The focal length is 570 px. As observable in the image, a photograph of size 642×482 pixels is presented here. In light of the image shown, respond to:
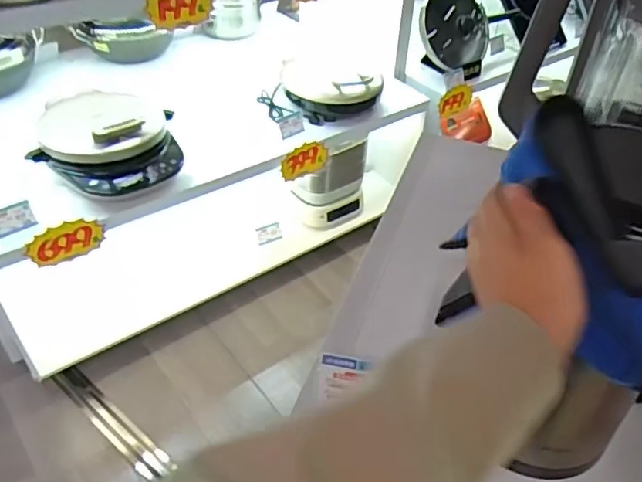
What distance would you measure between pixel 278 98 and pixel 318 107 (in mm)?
139

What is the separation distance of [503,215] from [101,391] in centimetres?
159.2

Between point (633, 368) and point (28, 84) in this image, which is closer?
point (633, 368)

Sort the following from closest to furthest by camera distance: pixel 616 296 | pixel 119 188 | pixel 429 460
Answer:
pixel 429 460 < pixel 616 296 < pixel 119 188

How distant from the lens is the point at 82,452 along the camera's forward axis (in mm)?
1642

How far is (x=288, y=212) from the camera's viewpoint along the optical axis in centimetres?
193.9

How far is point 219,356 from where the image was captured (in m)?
1.828

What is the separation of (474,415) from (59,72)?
1981 millimetres

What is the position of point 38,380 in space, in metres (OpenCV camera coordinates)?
(-0.734, 0.363, 1.540)

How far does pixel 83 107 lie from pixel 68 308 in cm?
52.5

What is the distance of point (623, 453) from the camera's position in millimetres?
516

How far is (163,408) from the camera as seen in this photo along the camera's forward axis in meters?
1.763

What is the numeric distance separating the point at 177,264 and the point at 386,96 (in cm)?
86.6

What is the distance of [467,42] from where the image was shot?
200.3cm

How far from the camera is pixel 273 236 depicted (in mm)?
1932

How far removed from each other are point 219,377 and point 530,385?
63.05 inches

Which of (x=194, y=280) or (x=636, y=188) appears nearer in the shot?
(x=636, y=188)

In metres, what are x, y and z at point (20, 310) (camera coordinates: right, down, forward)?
(-0.733, 0.171, 1.450)

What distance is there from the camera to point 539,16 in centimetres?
57.7

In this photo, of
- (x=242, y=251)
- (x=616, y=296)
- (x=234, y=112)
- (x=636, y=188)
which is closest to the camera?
(x=616, y=296)

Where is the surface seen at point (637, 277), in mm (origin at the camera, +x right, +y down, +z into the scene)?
(182, 21, 313)

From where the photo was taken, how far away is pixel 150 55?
207.5cm

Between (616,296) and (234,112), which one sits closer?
(616,296)
